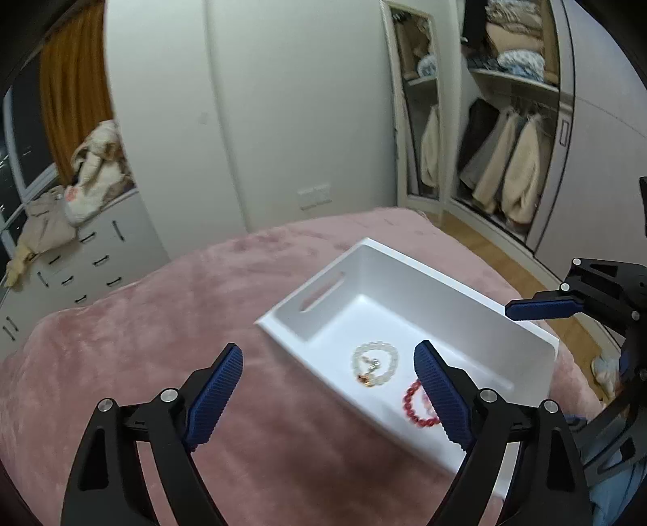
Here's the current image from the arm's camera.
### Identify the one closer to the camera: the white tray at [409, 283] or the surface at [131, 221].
It looks like the white tray at [409, 283] is nearer.

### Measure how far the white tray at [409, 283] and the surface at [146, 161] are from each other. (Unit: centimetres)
94.0 centimetres or so.

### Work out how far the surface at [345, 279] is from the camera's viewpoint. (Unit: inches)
It's roughly 13.1 inches from the lens.

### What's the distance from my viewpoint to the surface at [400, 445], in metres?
The surface at [400, 445] sits about 0.217 metres away.

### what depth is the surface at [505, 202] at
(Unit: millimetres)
Approximately 1187 millimetres.

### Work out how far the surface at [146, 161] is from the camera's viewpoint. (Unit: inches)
25.7 inches.

